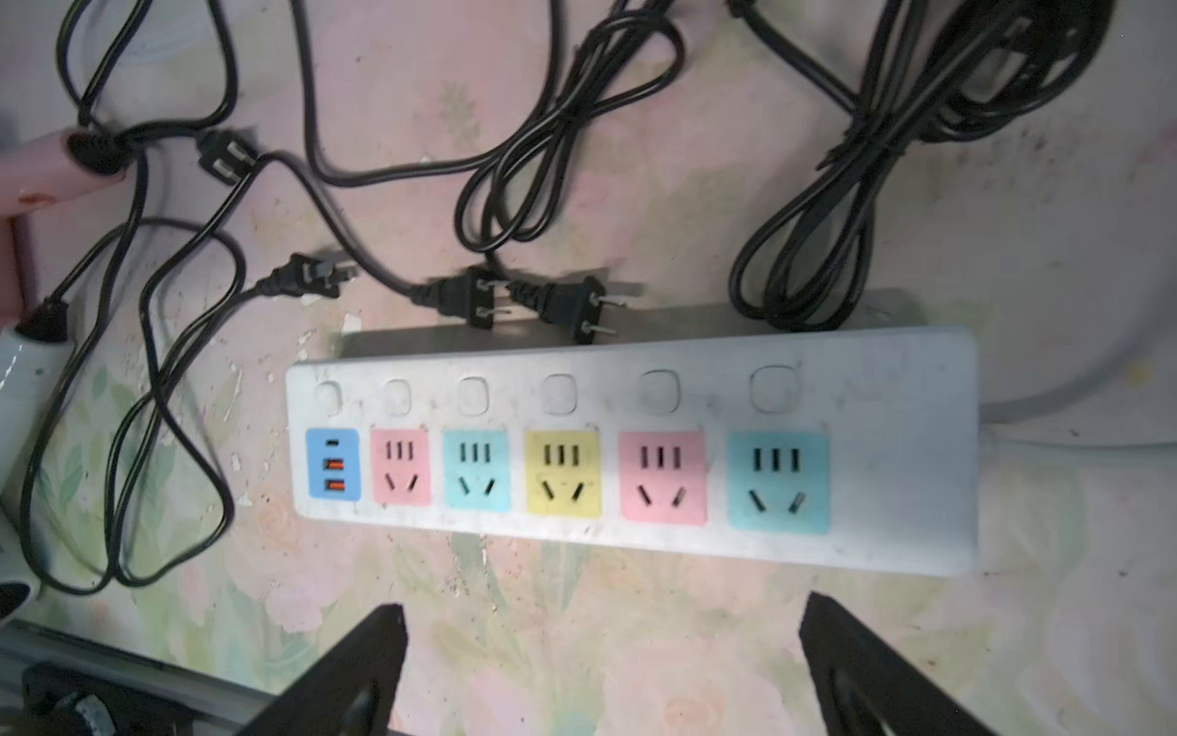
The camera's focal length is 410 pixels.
**Placing cropped thumbnails of the paired plugs and the power strip side by side in their original left-to-right order, which would be at the left end, the power strip or the paired plugs?**
the paired plugs

**Hooking the power strip and towing it rightward across the picture would take it which way, away from the centre or toward the centre?**
away from the centre

**Suppose the image is a map with north at the bottom. Is the power strip north of the paired plugs?**
yes

**In a depth map where nearer surfaces are rendered brighter, which of the paired plugs or the power strip would appear darker?**
the paired plugs

**Discarding the one that sits lower in the picture, which of the power strip or the paired plugs is kept?**
the paired plugs

